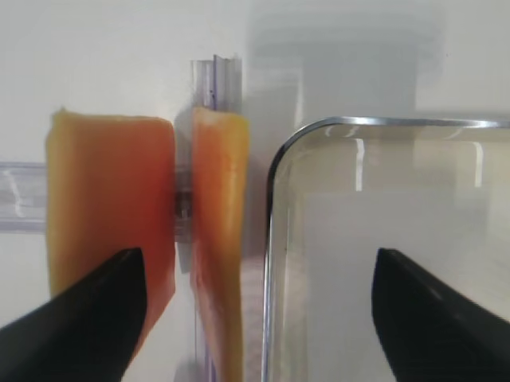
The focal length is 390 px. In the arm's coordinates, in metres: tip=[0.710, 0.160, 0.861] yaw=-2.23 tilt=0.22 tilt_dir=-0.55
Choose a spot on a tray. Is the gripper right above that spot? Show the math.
Tray: at (358, 186)
Where the gripper would land: (260, 207)
Error right in the image ≈ 0.048 m
Error up in the image ≈ 0.011 m
Image right, in the arm's axes = (cos(yaw), sin(yaw)) = (cos(-2.23), sin(-2.23)) = (-0.612, -0.790)
Image up, in the arm's axes = (-sin(yaw), cos(yaw)) = (0.790, -0.612)
Move = error right * image right + error up * image up = 0.048 * (-0.612, -0.790) + 0.011 * (0.790, -0.612) = (-0.021, -0.045) m
Target = tip + move = (0.710, 0.160) + (-0.021, -0.045) = (0.689, 0.115) m
Length of the move = sqrt((-0.021)^2 + (-0.045)^2) = 0.050 m
Lined up (within 0.02 m)? 0.050 >= 0.02, so no
